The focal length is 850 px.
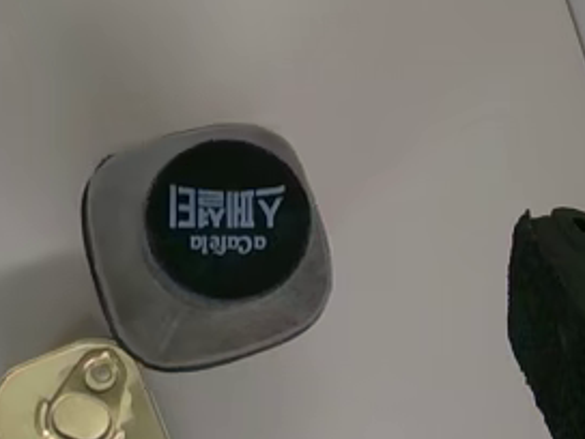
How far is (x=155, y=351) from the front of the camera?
0.751 feet

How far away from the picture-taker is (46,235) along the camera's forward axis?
347 mm

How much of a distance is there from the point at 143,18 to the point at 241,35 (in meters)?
0.044

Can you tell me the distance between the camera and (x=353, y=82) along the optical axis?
381 millimetres

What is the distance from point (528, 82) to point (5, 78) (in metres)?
0.236

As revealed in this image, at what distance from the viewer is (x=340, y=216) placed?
0.371 metres

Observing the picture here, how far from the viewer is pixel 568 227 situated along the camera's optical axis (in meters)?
0.107

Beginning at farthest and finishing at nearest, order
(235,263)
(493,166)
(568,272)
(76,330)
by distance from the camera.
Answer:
(493,166) > (76,330) > (235,263) > (568,272)

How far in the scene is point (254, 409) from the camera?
0.353m

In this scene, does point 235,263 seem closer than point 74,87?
Yes

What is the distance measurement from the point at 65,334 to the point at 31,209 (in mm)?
53

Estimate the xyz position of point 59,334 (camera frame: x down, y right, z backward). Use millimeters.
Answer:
(46, -94, -342)

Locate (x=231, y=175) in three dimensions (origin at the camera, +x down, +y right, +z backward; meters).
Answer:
(-0.010, -0.014, -0.195)

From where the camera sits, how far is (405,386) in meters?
0.366

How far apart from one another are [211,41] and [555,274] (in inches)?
11.52

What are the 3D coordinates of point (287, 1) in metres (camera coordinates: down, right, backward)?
(-0.099, -0.003, -0.380)

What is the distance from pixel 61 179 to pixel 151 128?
1.71 inches

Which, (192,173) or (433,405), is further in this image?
(433,405)

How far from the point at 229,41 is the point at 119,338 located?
180mm

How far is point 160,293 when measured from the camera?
215mm

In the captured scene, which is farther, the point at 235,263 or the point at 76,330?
the point at 76,330

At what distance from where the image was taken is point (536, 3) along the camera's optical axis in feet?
1.323

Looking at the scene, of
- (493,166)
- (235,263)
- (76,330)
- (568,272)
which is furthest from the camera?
(493,166)
